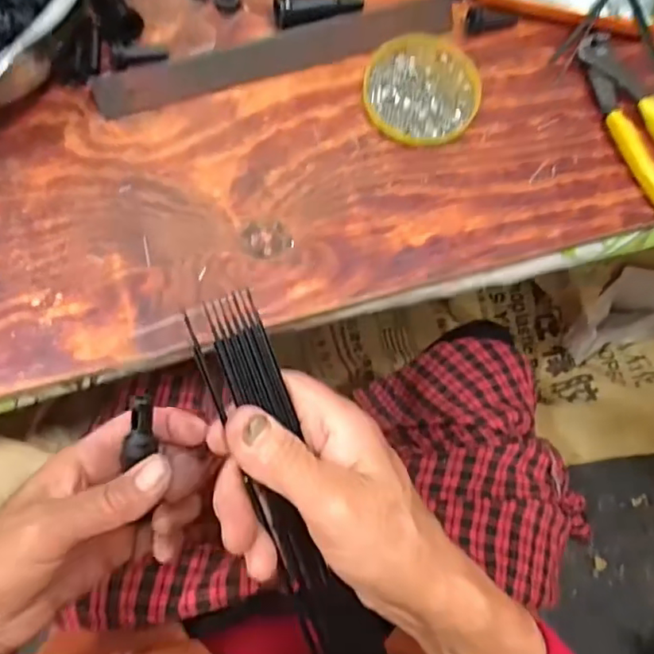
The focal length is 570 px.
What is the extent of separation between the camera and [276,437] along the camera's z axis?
0.256m

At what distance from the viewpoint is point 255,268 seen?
383 millimetres

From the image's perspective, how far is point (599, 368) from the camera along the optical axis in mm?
1124

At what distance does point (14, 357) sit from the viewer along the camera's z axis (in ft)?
1.184

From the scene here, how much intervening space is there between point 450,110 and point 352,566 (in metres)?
0.323

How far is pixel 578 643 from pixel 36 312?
1073mm

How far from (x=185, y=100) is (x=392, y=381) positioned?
1.262ft

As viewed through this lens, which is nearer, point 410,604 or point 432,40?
point 410,604

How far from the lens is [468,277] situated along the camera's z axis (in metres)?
0.414

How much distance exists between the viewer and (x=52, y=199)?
38.6 cm

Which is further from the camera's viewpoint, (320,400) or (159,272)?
(159,272)

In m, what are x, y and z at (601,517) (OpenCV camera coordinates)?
(0.530, 0.369, 1.108)

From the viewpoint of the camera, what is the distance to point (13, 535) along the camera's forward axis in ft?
0.828

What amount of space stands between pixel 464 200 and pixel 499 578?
1.007 ft

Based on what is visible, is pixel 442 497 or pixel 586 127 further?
pixel 442 497

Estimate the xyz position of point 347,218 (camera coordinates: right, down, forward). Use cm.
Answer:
(1.4, -7.5, 39.3)

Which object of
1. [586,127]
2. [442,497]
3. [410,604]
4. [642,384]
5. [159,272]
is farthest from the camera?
[642,384]

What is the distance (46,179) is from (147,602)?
0.312 meters

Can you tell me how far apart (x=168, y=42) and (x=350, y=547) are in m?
0.372

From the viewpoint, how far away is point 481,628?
0.822 feet

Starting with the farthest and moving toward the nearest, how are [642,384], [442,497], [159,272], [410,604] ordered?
[642,384] > [442,497] > [159,272] > [410,604]

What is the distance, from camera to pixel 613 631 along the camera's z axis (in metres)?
1.024

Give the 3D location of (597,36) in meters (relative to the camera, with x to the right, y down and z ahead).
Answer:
(0.204, -0.219, 0.431)
